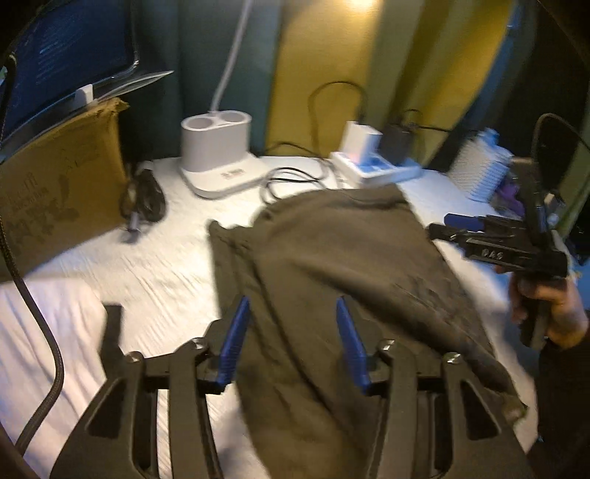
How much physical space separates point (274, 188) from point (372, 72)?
222 mm

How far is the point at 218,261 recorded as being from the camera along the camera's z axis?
182 millimetres

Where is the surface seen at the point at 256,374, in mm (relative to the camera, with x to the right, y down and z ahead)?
(-26, 90, 132)

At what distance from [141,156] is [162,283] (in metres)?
0.208

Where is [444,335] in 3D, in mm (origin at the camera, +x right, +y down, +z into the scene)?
(121, 74, 140)

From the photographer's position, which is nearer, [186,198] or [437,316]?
[437,316]

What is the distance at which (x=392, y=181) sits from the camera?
0.342m

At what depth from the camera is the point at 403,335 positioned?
0.511 ft

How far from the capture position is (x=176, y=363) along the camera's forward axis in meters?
0.063

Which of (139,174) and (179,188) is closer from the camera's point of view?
(139,174)

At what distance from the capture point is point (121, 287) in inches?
5.91

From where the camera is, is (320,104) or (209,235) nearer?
(209,235)

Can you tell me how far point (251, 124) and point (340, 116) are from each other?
0.129m

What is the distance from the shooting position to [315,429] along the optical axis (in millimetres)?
104

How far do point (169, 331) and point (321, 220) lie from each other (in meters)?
0.165

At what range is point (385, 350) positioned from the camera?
0.236 feet

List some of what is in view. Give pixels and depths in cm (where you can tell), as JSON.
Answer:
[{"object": "white textured cover", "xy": [162, 265], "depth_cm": 17.5}, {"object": "dark olive-brown garment", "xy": [342, 265], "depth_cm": 18.1}, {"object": "coiled black cable", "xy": [145, 197]}, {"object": "cardboard box", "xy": [59, 184]}]

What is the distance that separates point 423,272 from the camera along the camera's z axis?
0.209 meters
